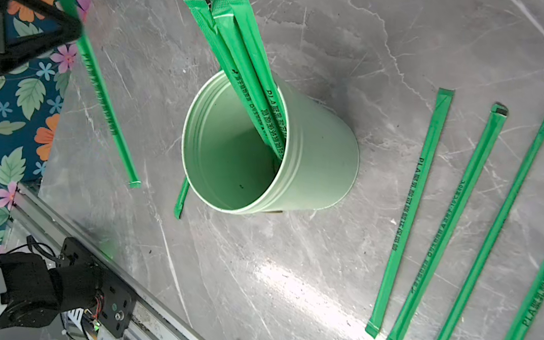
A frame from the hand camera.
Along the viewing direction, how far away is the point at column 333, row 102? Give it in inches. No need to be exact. 15
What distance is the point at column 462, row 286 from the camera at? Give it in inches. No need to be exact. 12
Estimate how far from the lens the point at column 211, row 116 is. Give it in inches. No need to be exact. 12
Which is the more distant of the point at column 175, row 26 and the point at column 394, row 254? point at column 175, row 26
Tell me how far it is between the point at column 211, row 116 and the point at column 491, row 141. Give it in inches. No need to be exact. 10
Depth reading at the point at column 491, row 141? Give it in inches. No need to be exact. 12
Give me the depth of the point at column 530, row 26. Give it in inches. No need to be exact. 12
